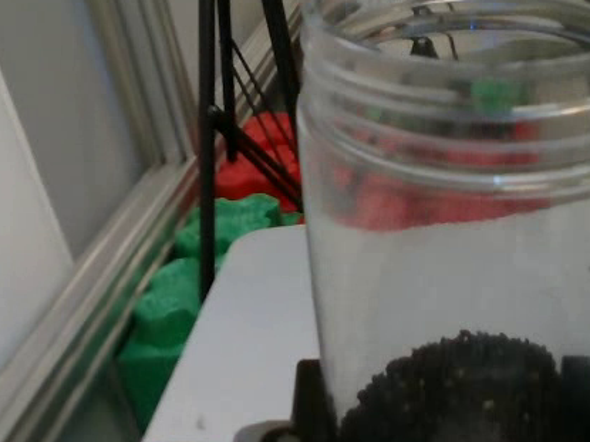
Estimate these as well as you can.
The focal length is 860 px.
Q: Which is closer: the spot at (159, 67), the spot at (277, 272)?
A: spot at (277, 272)
Q: For the spot at (81, 162) and the spot at (4, 398), how much farther from the camera is the first, in inches?
A: 11.7
Q: Estimate the true distance between the spot at (277, 272) and the spot at (4, 398). I need it in inches.
A: 10.1
Q: please estimate depth for the spot at (127, 273)
I need it in inches.
A: 36.5
